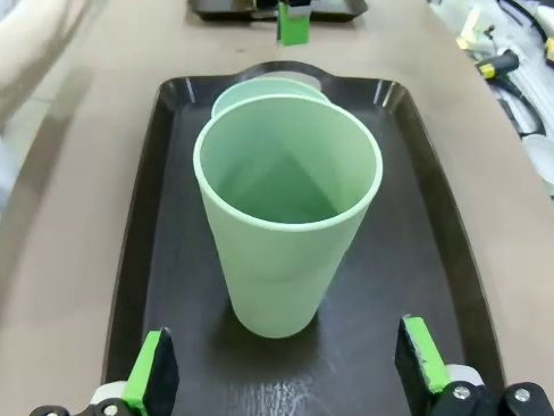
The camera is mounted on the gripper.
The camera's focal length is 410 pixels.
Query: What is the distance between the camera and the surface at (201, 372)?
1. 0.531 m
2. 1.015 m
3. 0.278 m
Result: 3. 0.278 m
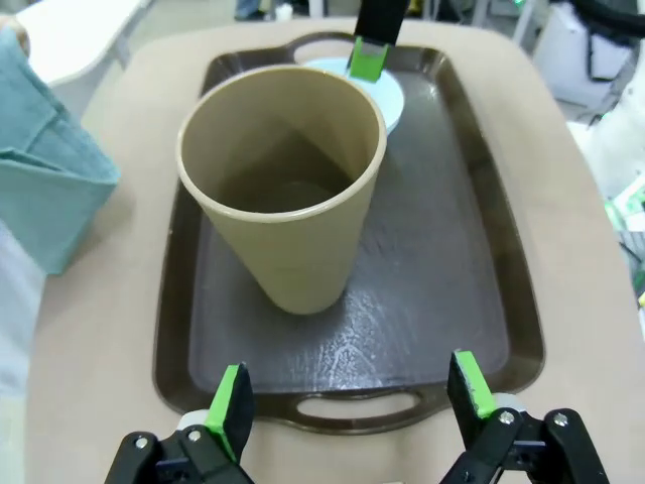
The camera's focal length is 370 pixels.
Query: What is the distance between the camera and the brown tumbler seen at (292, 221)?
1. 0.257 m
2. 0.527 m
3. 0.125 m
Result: 3. 0.125 m
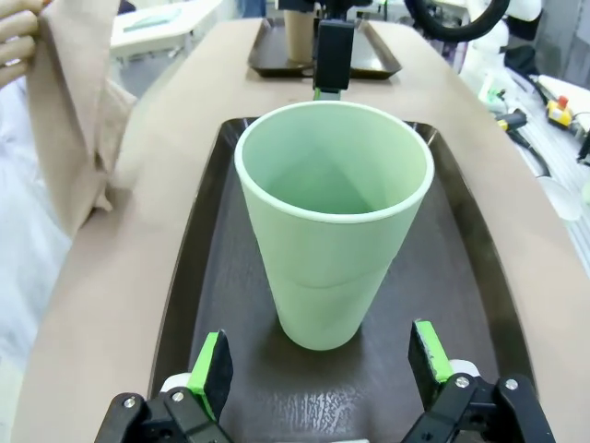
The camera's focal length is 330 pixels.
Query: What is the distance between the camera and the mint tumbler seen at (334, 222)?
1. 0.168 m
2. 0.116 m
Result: 2. 0.116 m
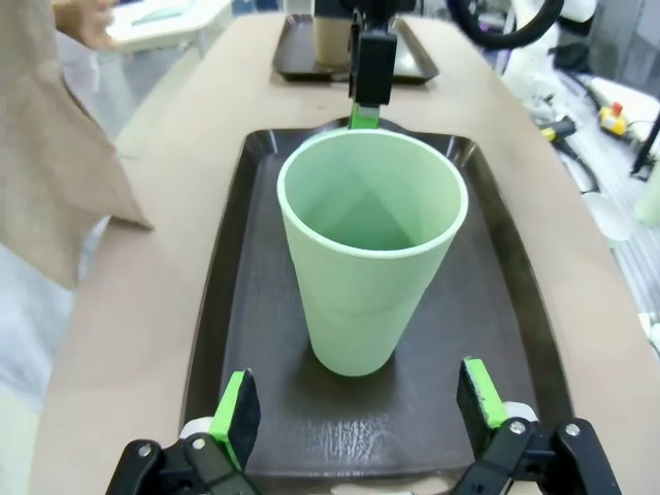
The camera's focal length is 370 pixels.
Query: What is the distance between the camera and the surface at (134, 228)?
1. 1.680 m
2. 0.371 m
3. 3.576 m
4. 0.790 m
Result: 2. 0.371 m
